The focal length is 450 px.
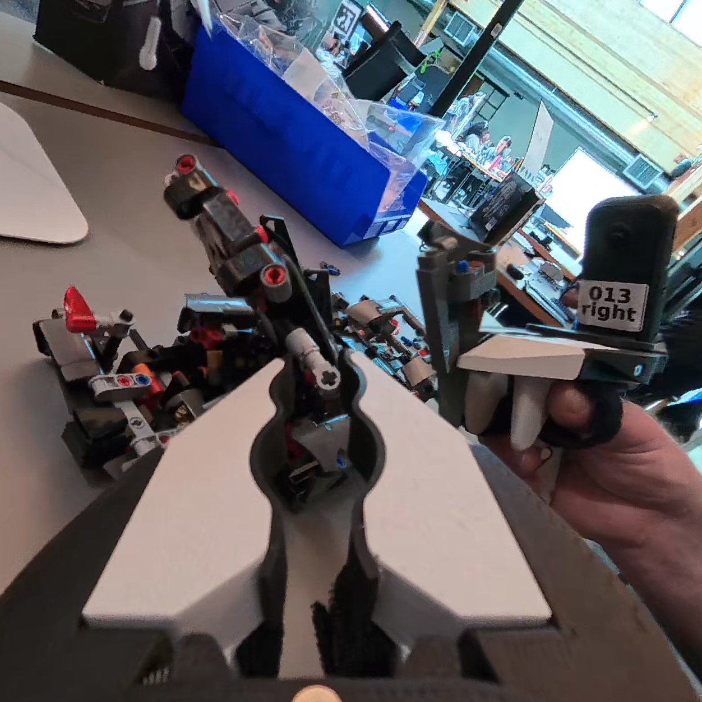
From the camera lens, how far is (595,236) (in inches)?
11.81

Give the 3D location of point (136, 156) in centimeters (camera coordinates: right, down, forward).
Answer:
(-19.3, -16.9, 41.4)

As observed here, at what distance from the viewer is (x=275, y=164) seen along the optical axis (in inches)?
22.09

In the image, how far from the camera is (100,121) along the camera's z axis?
1.389 feet

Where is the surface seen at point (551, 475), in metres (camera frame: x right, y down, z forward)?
(0.123, 0.080, 0.282)

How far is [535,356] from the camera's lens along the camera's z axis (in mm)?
211

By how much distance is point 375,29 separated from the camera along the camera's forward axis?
289.3cm

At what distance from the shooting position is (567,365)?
0.22 metres

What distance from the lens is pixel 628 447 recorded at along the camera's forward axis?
0.822 feet

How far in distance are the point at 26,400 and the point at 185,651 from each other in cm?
16.9

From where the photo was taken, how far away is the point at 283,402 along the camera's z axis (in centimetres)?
11.7

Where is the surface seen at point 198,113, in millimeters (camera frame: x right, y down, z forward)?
(-189, -282, 578)

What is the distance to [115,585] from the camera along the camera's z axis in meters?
0.06
